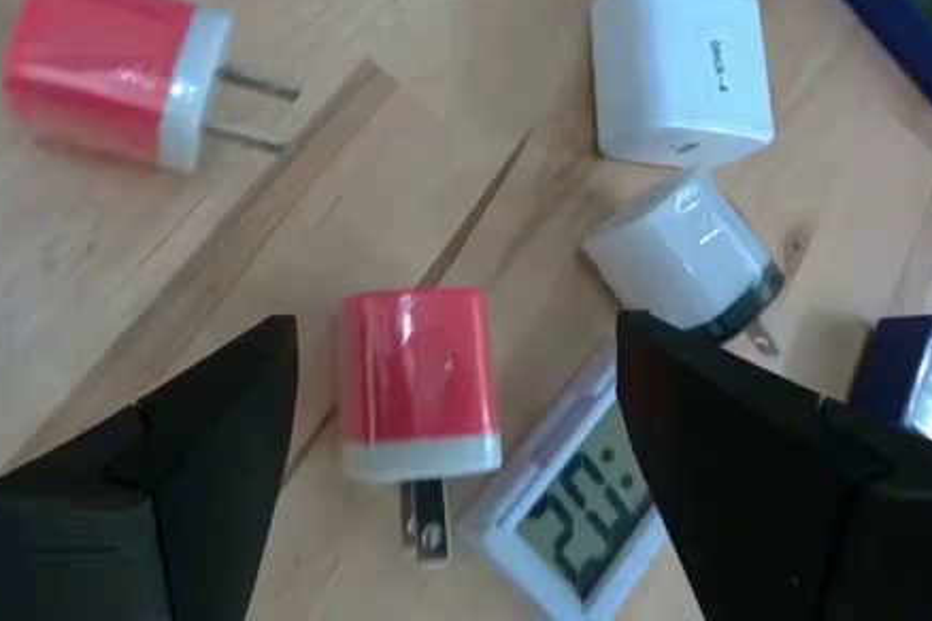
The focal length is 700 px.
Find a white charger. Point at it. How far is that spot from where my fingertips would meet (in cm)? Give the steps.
Where the fingertips would meet: at (474, 353), depth: about 10.9 cm
White charger: at (677, 39), depth: about 16.6 cm
Ahead = object depth - fingertip depth = 16.6 - 10.9 = 5.7 cm
Right of the fingertips: about 5.5 cm
Down from the fingertips: about -6.6 cm
Total distance = sqrt(ahead^2 + right^2 + down^2) = sqrt(5.7^2 + 5.5^2 + (-6.6)^2) = 10.3 cm
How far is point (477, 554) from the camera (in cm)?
15.3
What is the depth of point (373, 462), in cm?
12.3
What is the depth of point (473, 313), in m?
0.13
